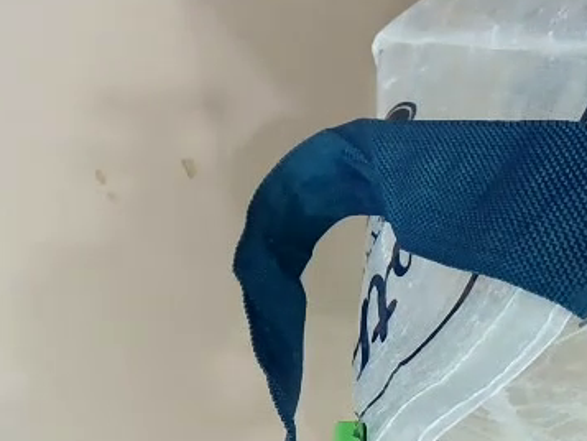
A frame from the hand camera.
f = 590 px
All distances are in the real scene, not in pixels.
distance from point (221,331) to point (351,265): 3.9 in
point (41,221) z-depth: 15.0 in
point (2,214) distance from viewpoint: 15.0 in
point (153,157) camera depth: 14.7 in
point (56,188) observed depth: 14.9 in
